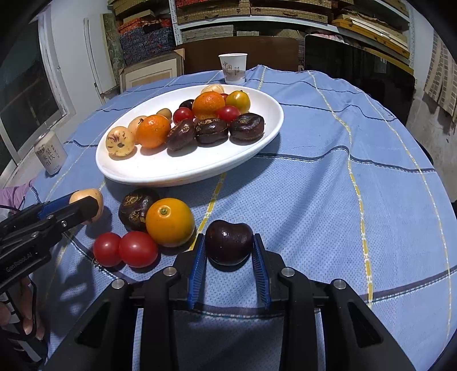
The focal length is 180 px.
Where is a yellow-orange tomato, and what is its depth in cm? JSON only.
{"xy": [170, 221], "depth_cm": 11.0}
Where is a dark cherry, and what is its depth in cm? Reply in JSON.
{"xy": [228, 243], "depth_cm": 10.8}
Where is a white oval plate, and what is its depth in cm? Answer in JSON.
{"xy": [160, 168], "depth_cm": 18.1}
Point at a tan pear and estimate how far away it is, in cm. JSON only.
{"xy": [85, 194], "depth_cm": 12.2}
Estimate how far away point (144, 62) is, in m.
1.012
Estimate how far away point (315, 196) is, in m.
0.143
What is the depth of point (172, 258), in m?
0.124
